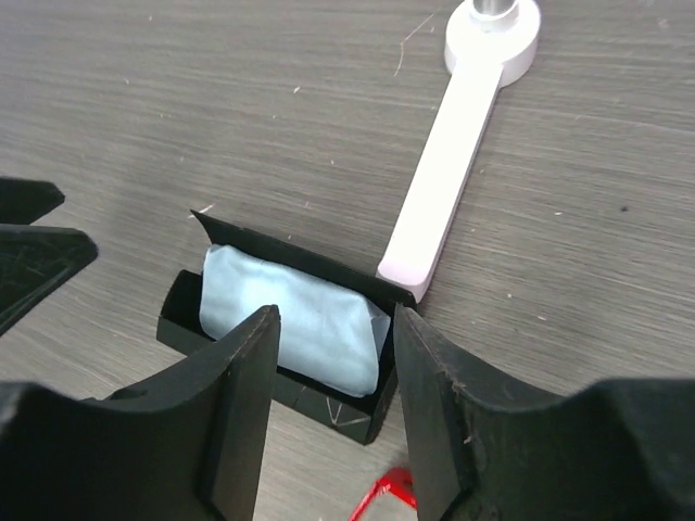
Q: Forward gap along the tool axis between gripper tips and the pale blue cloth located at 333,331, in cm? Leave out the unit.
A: 5.7
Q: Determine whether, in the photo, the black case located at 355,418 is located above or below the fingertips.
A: Below.
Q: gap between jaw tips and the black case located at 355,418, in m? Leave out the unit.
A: 0.105
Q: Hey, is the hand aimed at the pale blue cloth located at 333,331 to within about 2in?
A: No.
